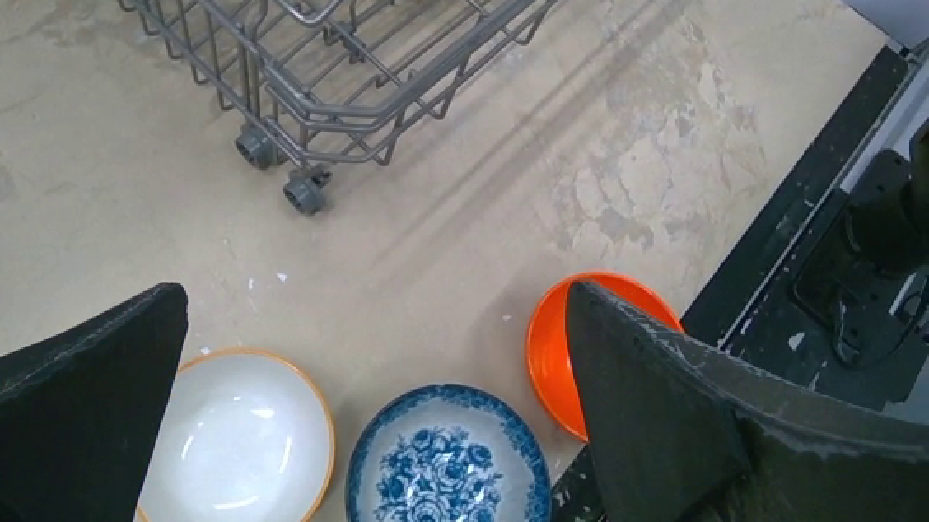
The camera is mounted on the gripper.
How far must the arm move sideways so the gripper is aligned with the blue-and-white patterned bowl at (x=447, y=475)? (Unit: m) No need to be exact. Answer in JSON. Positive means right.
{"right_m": 0.03}
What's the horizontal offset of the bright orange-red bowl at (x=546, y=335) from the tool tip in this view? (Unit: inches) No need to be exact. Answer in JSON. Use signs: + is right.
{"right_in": 4}
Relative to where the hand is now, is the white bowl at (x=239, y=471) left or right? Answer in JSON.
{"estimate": "left"}
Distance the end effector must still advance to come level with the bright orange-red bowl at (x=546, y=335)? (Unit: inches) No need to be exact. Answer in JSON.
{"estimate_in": 5}
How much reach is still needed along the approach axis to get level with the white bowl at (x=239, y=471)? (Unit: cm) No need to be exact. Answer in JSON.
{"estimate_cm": 5}
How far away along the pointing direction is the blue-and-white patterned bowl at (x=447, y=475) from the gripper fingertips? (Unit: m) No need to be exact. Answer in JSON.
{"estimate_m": 0.06}
